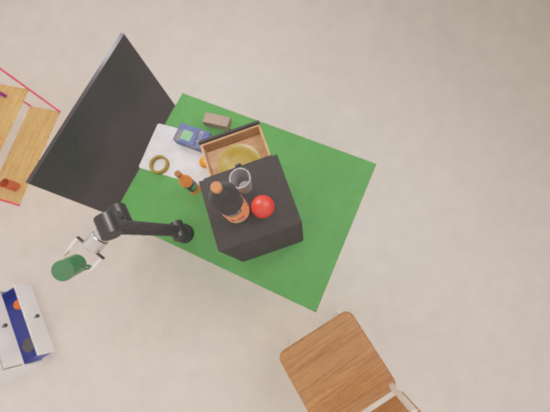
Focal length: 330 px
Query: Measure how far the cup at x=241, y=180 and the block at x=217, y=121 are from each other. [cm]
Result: 65cm.
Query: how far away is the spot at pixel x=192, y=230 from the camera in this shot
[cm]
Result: 160cm.
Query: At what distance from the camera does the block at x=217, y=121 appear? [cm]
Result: 171cm.
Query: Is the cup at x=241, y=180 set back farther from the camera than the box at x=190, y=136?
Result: No.
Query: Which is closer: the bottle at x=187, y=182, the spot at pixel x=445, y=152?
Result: The bottle at x=187, y=182.
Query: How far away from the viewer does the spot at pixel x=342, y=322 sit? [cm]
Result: 166cm.
